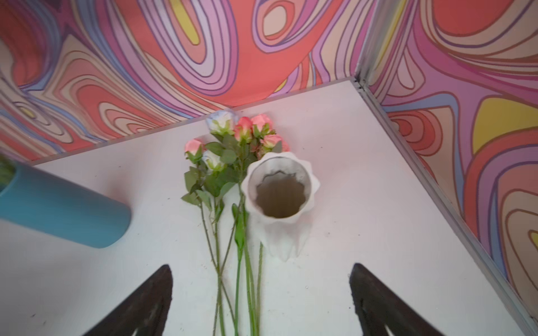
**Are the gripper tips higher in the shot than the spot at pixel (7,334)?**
Yes.

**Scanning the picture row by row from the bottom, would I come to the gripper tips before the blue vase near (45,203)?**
Yes.

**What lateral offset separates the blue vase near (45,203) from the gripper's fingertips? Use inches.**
To line the gripper up with the blue vase near (45,203), it needs to move 13.5 inches to the left.

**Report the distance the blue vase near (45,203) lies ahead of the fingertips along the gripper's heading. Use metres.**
Moving straight along its axis, the tool tip reaches the level of the blue vase near (45,203) after 0.178 metres.

